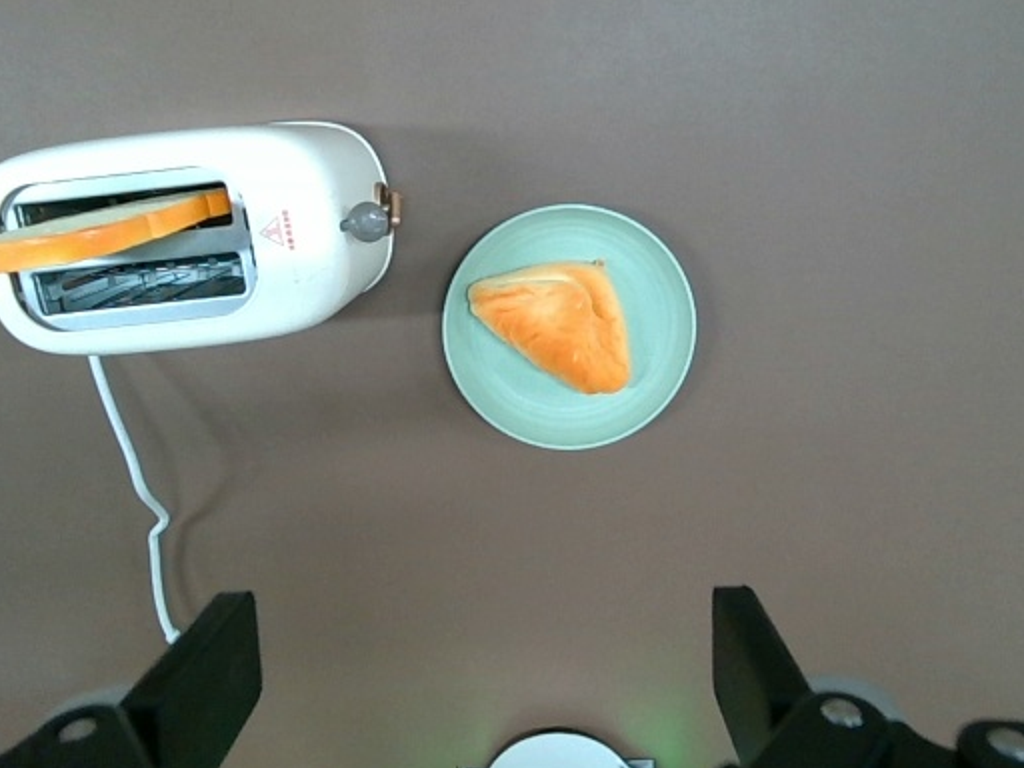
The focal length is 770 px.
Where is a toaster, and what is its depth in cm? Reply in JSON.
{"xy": [295, 241], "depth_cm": 45.2}
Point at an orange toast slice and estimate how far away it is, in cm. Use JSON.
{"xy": [557, 311], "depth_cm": 58.0}
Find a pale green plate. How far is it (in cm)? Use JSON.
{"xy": [539, 411], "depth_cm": 63.8}
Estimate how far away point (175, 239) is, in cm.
45.9
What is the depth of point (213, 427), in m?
0.65
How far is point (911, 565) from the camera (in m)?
0.68
